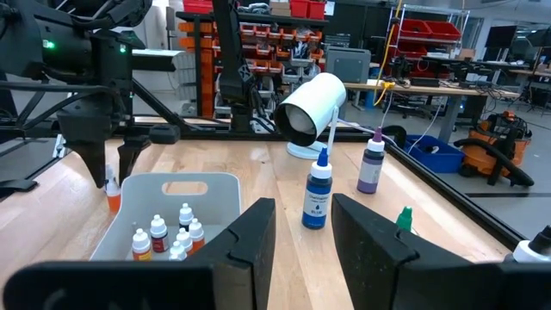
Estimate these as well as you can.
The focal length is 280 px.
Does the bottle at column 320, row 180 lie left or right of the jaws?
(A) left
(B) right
B
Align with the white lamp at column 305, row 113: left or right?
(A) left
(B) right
B
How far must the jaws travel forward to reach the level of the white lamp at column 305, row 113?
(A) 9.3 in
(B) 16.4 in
B
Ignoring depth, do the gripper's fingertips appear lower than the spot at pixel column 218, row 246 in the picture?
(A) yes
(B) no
B
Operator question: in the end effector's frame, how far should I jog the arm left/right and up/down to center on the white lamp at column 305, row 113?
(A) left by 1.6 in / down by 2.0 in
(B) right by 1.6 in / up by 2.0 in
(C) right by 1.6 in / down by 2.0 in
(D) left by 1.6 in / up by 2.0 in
C
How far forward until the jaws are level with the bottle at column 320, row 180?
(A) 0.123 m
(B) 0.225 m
B
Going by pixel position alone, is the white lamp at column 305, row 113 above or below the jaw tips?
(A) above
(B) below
A
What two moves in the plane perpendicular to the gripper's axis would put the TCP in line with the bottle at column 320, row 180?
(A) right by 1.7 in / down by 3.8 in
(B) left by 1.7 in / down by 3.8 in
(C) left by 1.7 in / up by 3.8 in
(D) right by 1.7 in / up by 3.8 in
A
